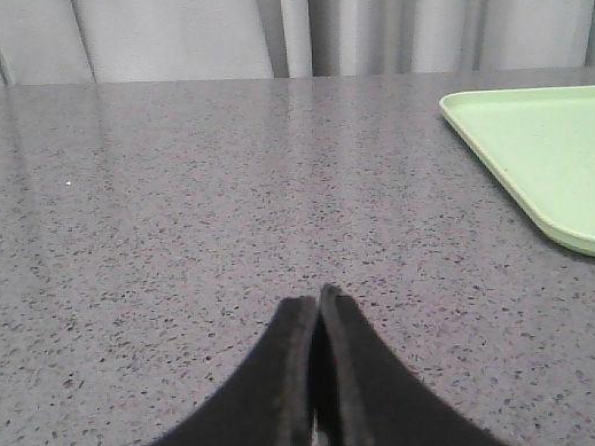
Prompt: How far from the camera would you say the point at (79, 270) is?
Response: 28.4 centimetres.

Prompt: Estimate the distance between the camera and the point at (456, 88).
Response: 55.8 centimetres.

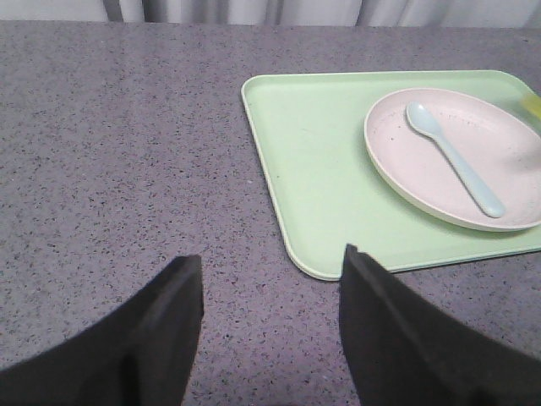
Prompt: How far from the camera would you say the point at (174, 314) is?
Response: 9.3 centimetres.

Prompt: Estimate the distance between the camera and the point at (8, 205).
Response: 33.6 centimetres.

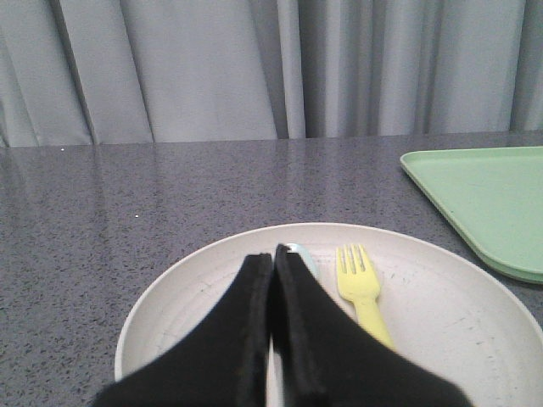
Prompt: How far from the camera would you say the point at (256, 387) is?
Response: 6.7 centimetres.

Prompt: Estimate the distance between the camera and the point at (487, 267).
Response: 29.4 centimetres.

